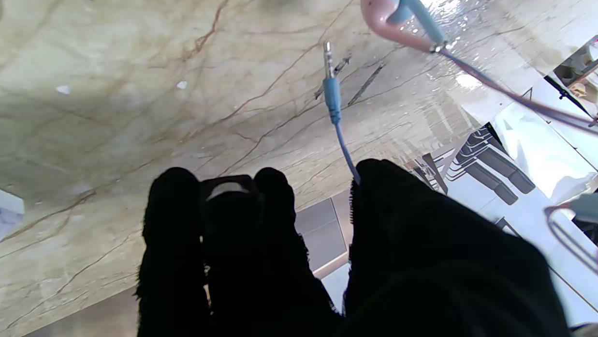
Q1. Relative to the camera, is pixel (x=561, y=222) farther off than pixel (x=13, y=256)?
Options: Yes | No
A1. Yes

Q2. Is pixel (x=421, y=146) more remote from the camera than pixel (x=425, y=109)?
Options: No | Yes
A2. Yes

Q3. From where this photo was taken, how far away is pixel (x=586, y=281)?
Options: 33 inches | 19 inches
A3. 33 inches

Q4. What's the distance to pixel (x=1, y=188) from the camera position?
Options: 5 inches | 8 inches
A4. 5 inches

